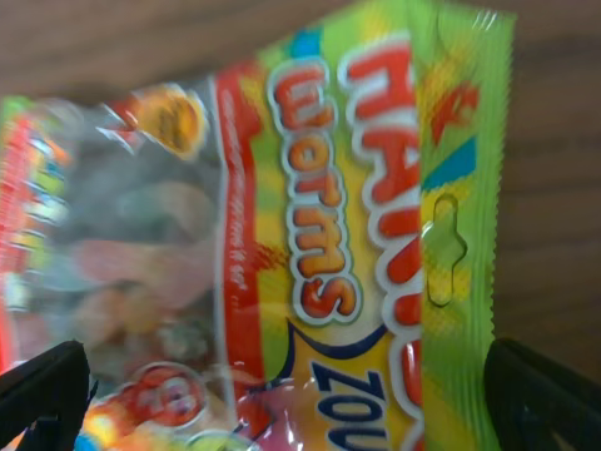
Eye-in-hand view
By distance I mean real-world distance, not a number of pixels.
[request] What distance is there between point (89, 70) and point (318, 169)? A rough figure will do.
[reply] Roughly 94mm
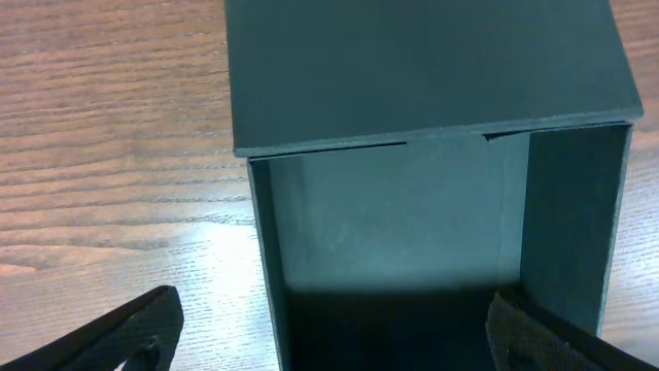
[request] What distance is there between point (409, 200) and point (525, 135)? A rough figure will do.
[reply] Roughly 98mm
